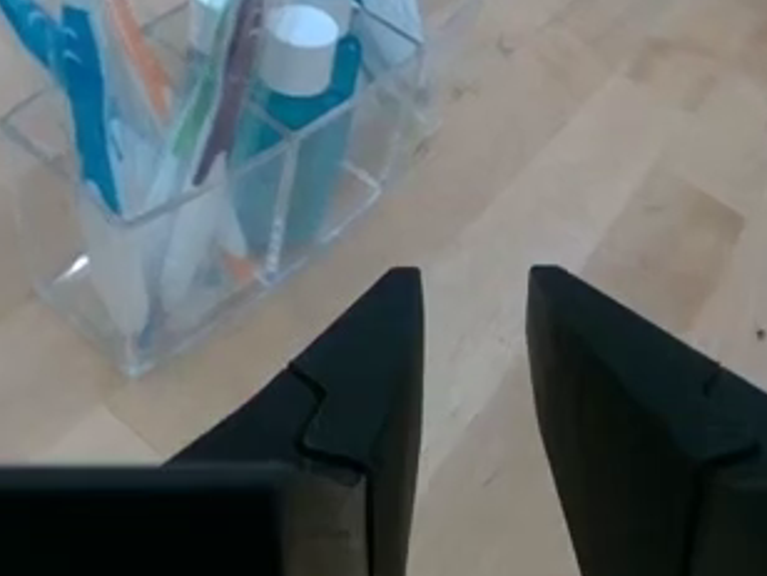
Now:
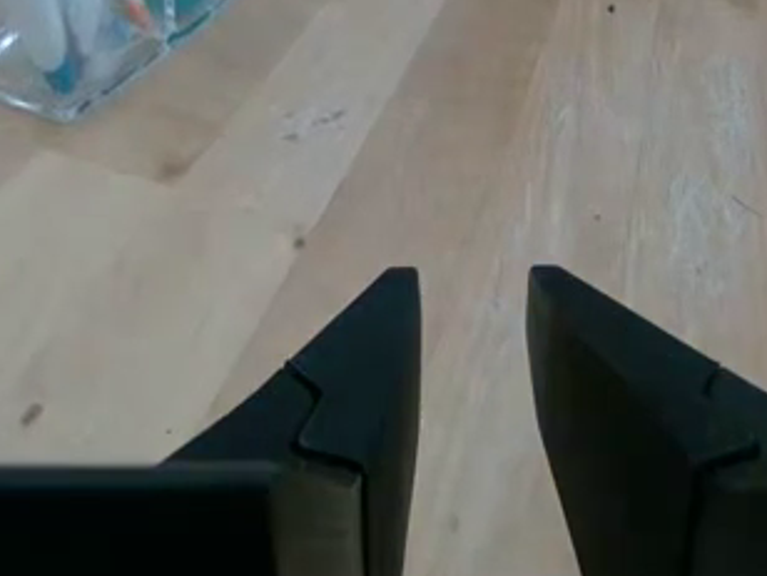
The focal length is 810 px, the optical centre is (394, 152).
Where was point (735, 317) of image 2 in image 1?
out of view
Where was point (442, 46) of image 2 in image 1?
hidden
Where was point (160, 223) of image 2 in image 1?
hidden
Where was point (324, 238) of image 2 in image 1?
out of view
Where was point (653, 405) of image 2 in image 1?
on the gripper
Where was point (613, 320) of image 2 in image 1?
on the gripper
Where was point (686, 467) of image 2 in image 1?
on the gripper
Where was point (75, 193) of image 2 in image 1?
hidden
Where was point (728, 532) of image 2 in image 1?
on the gripper
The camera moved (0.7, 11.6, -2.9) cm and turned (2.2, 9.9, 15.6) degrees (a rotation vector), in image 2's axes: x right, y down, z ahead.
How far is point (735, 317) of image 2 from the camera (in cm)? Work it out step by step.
In image 1: out of view, so can't triangulate
Depth by eye ≈ 23.6 cm
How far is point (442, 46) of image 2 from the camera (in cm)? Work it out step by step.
In image 1: hidden, so can't triangulate
Depth by eye ≈ 33.1 cm
